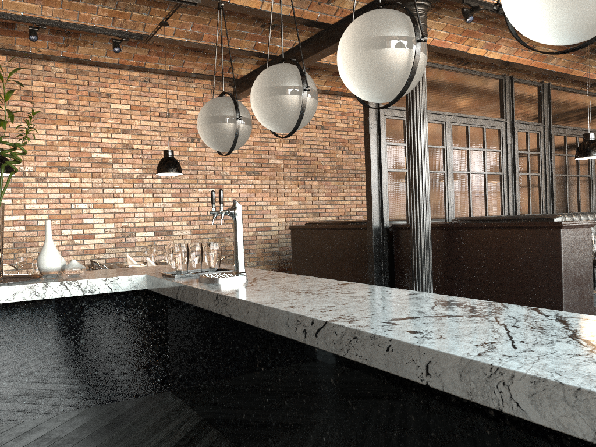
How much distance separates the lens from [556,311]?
175cm

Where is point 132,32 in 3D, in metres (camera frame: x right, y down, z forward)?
(-1.93, -2.23, 6.03)

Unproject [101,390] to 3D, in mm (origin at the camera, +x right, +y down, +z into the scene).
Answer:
(-1361, 1159, 3576)

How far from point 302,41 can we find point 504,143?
3.03 meters

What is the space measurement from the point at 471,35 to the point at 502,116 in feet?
3.81

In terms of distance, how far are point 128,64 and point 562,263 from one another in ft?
19.8

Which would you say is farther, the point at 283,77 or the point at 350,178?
the point at 350,178

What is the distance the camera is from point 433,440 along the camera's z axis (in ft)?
5.23

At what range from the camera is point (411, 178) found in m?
4.97

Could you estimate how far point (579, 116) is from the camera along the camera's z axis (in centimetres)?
790

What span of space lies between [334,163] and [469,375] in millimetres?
8463

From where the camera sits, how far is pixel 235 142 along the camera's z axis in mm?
3088

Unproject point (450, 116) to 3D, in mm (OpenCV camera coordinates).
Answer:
(1873, -1322, 6353)

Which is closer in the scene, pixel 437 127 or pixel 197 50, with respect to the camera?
pixel 437 127

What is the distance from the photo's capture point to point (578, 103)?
7883 mm

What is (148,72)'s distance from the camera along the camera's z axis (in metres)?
7.77

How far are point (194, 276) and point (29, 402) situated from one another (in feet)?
4.44

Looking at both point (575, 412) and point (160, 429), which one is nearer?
point (575, 412)

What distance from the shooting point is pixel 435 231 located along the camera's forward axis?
5.16 m

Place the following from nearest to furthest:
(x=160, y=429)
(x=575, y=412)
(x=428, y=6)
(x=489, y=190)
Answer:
(x=575, y=412) → (x=160, y=429) → (x=428, y=6) → (x=489, y=190)

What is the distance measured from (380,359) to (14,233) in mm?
6636

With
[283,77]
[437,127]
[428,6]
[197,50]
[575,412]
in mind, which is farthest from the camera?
[197,50]

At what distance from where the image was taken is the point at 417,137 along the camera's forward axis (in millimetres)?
4922
